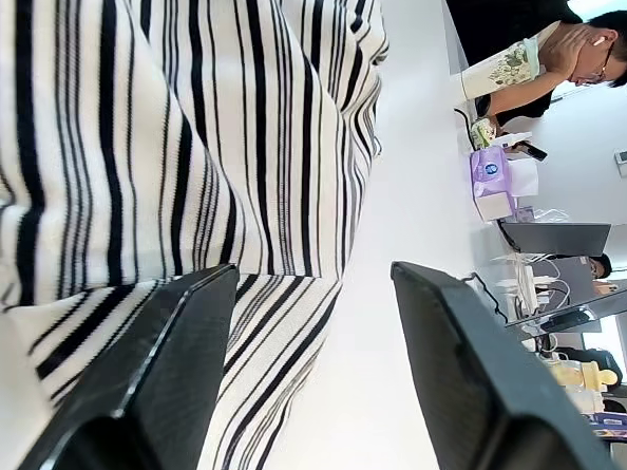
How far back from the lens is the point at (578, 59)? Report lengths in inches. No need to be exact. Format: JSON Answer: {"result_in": 37}
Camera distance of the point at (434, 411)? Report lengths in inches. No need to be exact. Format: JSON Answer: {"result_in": 3}
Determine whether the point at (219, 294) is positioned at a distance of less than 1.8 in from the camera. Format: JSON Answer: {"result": false}
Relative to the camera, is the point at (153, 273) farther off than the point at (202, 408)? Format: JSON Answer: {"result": true}
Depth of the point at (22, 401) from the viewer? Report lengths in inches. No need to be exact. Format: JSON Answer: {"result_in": 3}
